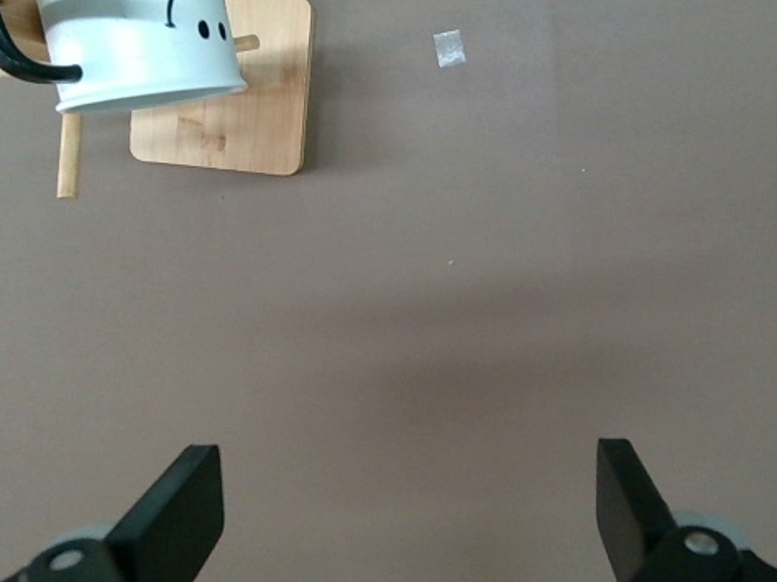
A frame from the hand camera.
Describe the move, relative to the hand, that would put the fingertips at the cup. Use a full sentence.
To land the fingertips on the cup, translate the gripper 13.9 cm to the left, 13.5 cm up and 14.8 cm forward.

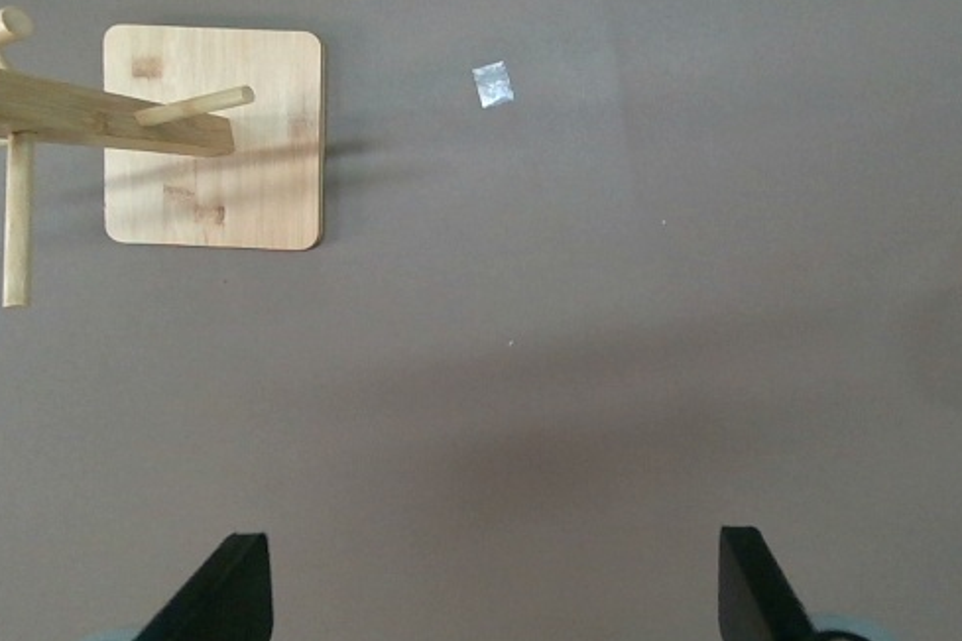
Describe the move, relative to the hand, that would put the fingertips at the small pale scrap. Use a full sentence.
To land the fingertips on the small pale scrap, translate the gripper 3.2 cm to the left, 16.0 cm up and 41.3 cm forward.

